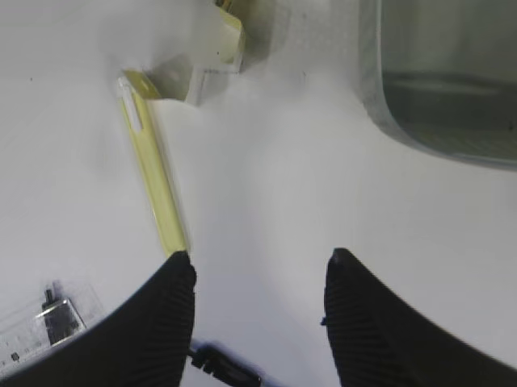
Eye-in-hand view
1. What left/right and up/down correction puts the yellow utility knife dead ahead of the jaws? A rough figure will do. Answer in a sentence.
The sideways and vertical offset from the gripper's axis to the yellow utility knife is 3 inches to the left and 1 inch up.
2. The yellow utility knife: still ahead of the fingertips after they advance 2.4 inches in the direction they face? True or false?
True.
